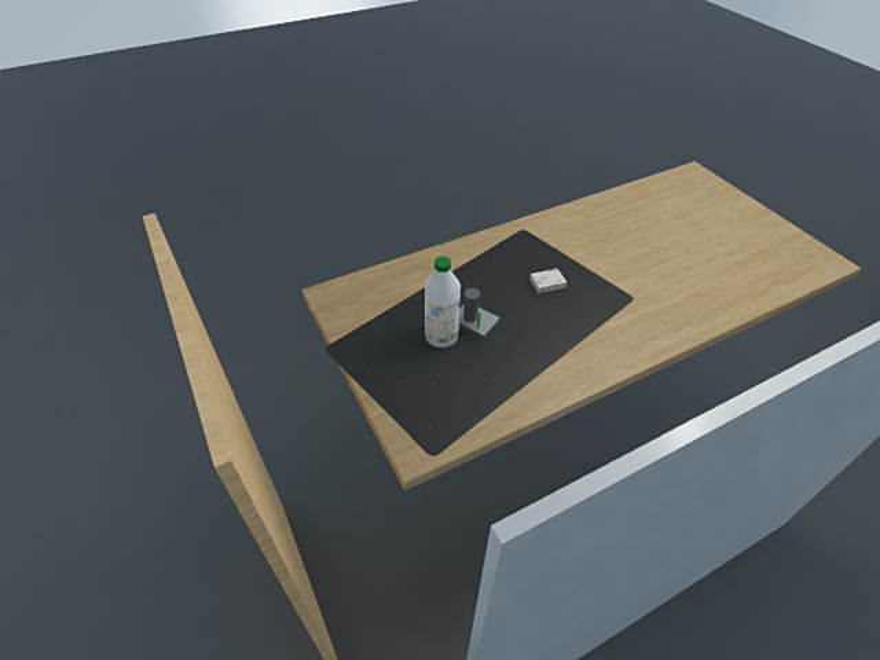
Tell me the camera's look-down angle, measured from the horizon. 47 deg
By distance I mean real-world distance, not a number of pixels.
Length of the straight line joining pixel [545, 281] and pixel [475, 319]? 0.20 m
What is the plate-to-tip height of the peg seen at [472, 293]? 0.07 m
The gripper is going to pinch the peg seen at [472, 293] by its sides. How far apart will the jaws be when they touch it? 0.03 m
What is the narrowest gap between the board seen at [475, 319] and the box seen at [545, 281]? 0.13 m
